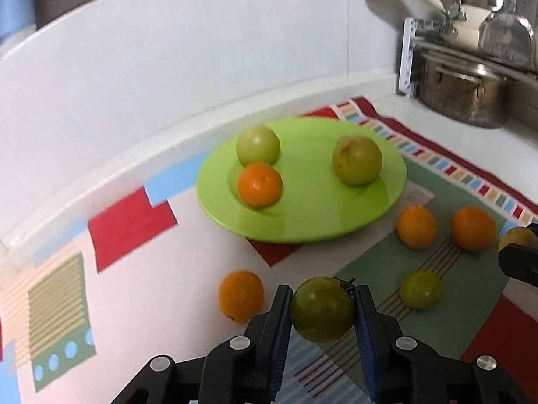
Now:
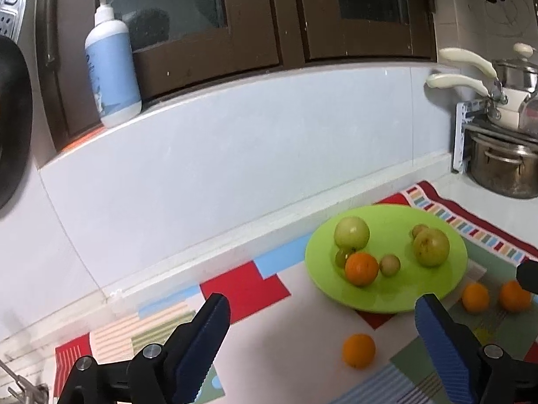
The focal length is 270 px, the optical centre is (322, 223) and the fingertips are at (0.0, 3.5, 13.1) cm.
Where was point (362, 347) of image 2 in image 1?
[242, 292]
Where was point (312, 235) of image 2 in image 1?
[212, 152]
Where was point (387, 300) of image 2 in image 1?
[294, 227]
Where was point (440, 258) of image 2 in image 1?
[366, 172]
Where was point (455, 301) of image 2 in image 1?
[388, 232]
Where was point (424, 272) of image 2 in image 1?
[346, 193]
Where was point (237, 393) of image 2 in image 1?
[107, 352]
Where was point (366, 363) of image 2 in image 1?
[248, 314]
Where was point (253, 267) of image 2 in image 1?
[143, 194]
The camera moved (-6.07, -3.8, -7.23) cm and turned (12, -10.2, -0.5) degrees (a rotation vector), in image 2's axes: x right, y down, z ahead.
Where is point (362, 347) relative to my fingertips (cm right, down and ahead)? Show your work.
Match in image 1: (242, 292)
Lens distortion: too large to triangulate
Estimated depth ≈ 22.9 cm
Right of the camera ≈ 3.7 cm
Down from the camera ≈ 11.5 cm
Offset = (right, down, depth) − fingertips = (3.7, 11.5, 22.9) − (0.0, 3.5, 13.1) = (3.7, 8.0, 9.8) cm
Between the fingers? no
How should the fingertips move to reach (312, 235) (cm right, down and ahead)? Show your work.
Match in image 1: (212, 152)
Lens distortion: too large to triangulate
Estimated depth ≈ 39.6 cm
Right of the camera = (x − centre x) × depth / focal length = (312 − 322) × 39.6 / 270 = -1.5 cm
Down from the camera = (y − centre y) × depth / focal length = (235 − 223) × 39.6 / 270 = 1.8 cm
Offset = (right, down, depth) − fingertips = (-1.5, 1.8, 39.6) − (0.0, 3.5, 13.1) = (-1.5, -1.7, 26.5) cm
Between the fingers? no
